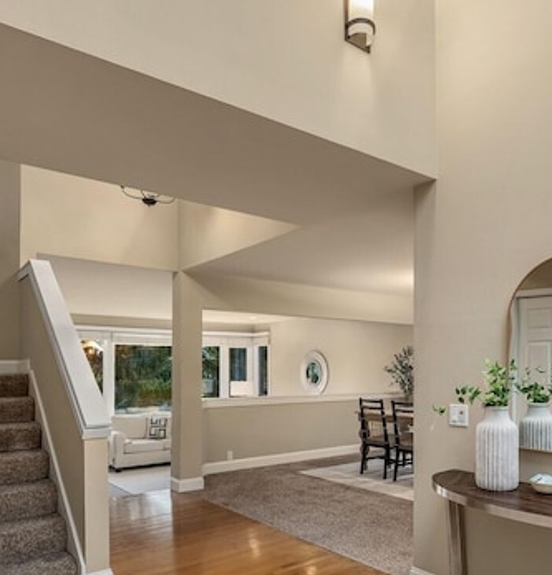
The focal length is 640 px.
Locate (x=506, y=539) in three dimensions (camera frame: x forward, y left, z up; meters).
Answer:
(3.23, -1.15, -1.24)

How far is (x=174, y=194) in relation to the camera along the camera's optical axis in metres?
4.17

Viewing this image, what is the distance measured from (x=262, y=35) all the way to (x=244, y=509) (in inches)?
178

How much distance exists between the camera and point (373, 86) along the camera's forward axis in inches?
128

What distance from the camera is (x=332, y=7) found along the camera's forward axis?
9.99 feet

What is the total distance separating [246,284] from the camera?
7632mm

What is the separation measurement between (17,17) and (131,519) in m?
4.66

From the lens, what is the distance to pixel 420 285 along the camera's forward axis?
12.2ft

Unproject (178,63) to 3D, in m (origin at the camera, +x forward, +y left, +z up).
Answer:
(2.55, 0.39, 0.91)

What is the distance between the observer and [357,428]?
383 inches

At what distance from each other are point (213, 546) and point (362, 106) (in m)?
3.42

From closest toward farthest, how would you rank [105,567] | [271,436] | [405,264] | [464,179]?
[464,179]
[105,567]
[405,264]
[271,436]

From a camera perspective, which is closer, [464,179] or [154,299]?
[464,179]

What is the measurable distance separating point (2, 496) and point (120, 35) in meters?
3.15

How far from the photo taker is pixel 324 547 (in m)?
4.84

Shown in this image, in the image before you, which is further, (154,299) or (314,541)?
(154,299)

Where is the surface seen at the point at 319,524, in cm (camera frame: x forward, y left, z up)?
(550, -38, -190)

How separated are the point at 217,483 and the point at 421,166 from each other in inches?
193

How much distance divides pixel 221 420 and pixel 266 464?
945mm

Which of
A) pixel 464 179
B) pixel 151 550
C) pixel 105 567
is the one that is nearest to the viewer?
pixel 464 179

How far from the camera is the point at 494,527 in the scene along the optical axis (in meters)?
3.29

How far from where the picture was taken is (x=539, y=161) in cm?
301

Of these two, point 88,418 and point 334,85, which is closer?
point 334,85
